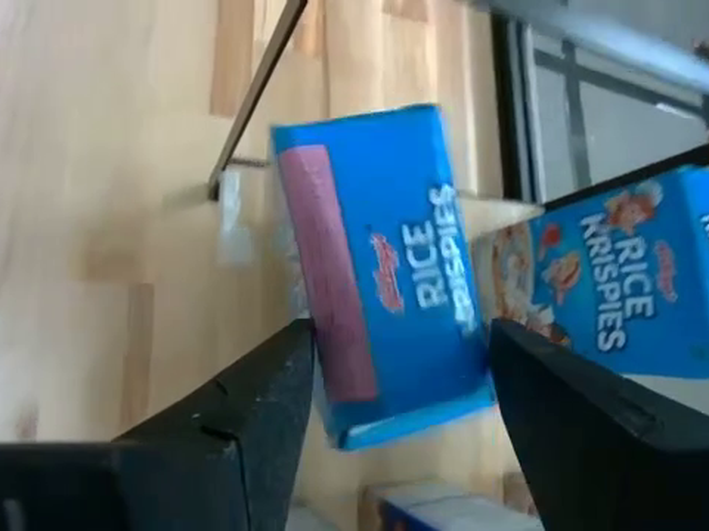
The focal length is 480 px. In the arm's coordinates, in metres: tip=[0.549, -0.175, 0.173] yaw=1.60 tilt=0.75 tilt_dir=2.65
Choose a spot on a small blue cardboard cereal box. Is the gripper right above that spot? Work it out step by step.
Small blue cardboard cereal box: pixel (378, 295)
Spot straight below the gripper: (413, 344)
Offset right in the image ≈ -0.012 m
Offset up in the image ≈ 0.009 m
Image right, in the arm's axes = (cos(yaw), sin(yaw)) = (cos(1.60), sin(1.60)) = (-0.029, 1.000)
Image up, in the arm's axes = (-sin(yaw), cos(yaw)) = (-1.000, -0.029)
Move = offset right * image right + offset up * image up = -0.012 * (-0.029, 1.000) + 0.009 * (-1.000, -0.029) = (-0.009, -0.012) m
New position = tip + move = (0.549, -0.175) + (-0.009, -0.012) = (0.540, -0.187) m
Length of the move = sqrt((-0.009)^2 + (-0.012)^2) = 0.015 m
Lined up (within 0.02 m)? 0.015 < 0.02, so yes
